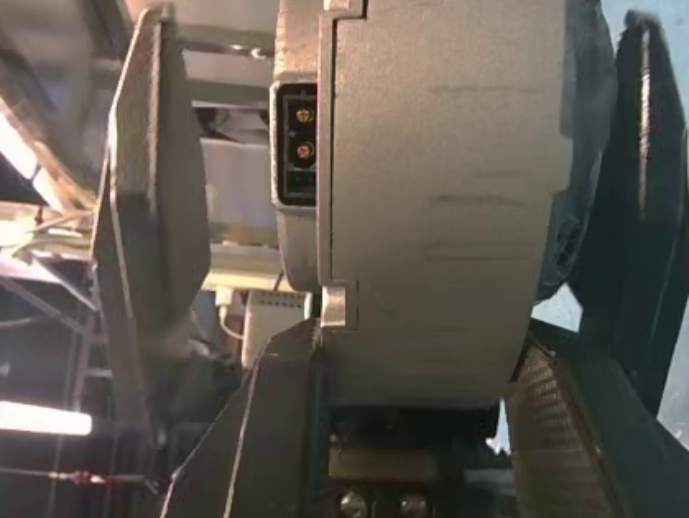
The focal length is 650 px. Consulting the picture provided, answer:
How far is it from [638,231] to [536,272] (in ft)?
0.08

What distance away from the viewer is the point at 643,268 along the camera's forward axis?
0.295 ft

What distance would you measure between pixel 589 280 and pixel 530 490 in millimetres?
33

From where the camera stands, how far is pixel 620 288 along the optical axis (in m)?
0.09

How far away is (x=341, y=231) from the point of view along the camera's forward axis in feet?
0.24

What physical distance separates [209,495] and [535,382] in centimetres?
4.0

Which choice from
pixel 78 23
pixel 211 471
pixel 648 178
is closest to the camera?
pixel 211 471

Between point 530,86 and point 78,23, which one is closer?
point 530,86

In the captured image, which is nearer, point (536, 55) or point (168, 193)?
point (536, 55)

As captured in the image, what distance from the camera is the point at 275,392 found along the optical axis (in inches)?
2.84

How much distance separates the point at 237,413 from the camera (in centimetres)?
7.0

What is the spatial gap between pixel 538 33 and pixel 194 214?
0.06 m

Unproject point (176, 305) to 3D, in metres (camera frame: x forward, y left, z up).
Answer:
(0.098, 0.025, -0.007)

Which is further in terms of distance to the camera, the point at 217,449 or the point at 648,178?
the point at 648,178

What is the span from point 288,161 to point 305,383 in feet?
0.09

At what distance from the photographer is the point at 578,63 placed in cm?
8.3

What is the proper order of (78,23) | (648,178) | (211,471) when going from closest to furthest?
(211,471) → (648,178) → (78,23)

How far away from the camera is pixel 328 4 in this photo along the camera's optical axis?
7.3 cm

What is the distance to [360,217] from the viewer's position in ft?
0.24

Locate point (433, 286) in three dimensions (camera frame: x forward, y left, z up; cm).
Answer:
(7.7, -1.0, -0.3)

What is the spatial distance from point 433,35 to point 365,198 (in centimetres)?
1.9

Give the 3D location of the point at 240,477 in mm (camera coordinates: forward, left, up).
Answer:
(65, 10, -22)

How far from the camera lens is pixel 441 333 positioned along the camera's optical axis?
0.08m
